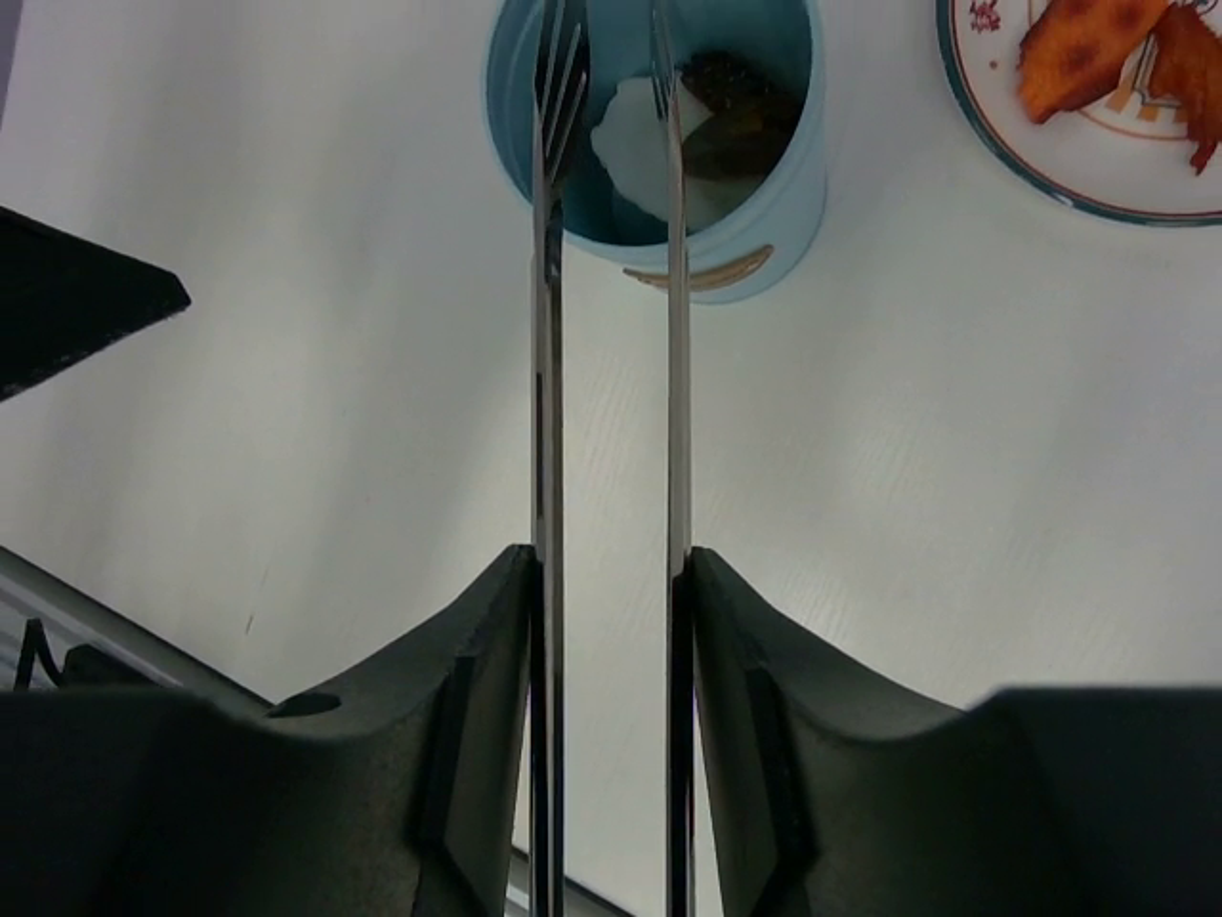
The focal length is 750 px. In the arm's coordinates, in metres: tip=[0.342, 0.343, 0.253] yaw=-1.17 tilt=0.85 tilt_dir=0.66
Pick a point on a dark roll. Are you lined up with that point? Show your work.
Dark roll: pixel (743, 96)
Where the gripper would land if it went straight down: (751, 476)
Offset right in the image: about 0.006 m
Offset up in the image: about 0.157 m
Image right, in the arm's axes = (cos(yaw), sin(yaw)) = (cos(-1.17), sin(-1.17)) = (0.390, -0.921)
Image up, in the arm's axes = (-sin(yaw), cos(yaw)) = (0.921, 0.390)
Move = offset right * image right + offset up * image up = 0.006 * (0.390, -0.921) + 0.157 * (0.921, 0.390) = (0.147, 0.056) m
Goal = tip + move = (0.342, 0.343) + (0.147, 0.056) = (0.489, 0.399) m
Length of the move = sqrt(0.147^2 + 0.056^2) = 0.157 m
Lined up (within 0.02 m)? 0.157 >= 0.02, so no
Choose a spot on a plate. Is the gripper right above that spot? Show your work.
Plate: pixel (1012, 148)
Where the gripper would land if it went straight down: (751, 476)
Offset right in the image: about 0.114 m
Offset up in the image: about 0.144 m
Image right, in the arm's axes = (cos(yaw), sin(yaw)) = (cos(-1.17), sin(-1.17)) = (0.390, -0.921)
Image up, in the arm's axes = (-sin(yaw), cos(yaw)) = (0.921, 0.390)
Move = offset right * image right + offset up * image up = 0.114 * (0.390, -0.921) + 0.144 * (0.921, 0.390) = (0.177, -0.049) m
Goal = tip + move = (0.342, 0.343) + (0.177, -0.049) = (0.519, 0.294) m
Length of the move = sqrt(0.177^2 + (-0.049)^2) = 0.184 m
Lined up (within 0.02 m)? 0.184 >= 0.02, so no
